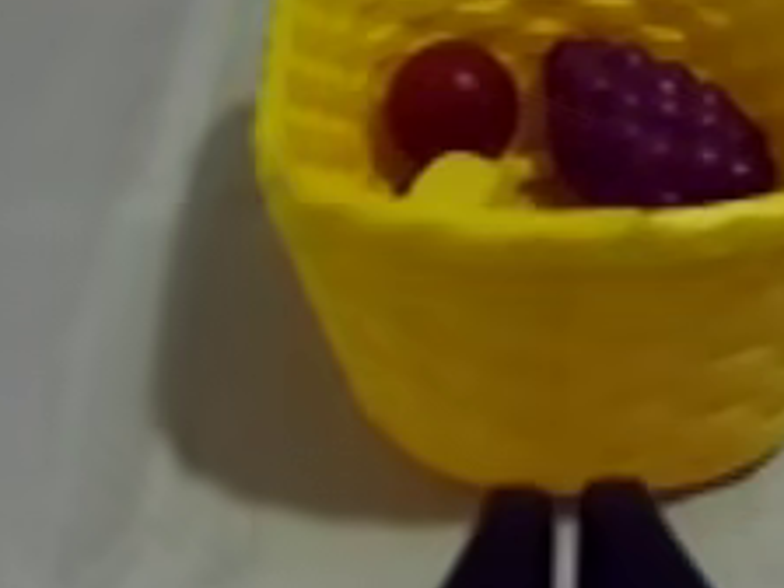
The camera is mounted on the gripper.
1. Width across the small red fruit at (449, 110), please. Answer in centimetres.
About 4.8 cm.
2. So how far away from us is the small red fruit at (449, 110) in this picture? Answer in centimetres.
About 49.5 cm.
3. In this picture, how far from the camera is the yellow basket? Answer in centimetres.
About 32.9 cm.
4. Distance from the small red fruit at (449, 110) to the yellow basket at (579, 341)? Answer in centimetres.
About 18.3 cm.
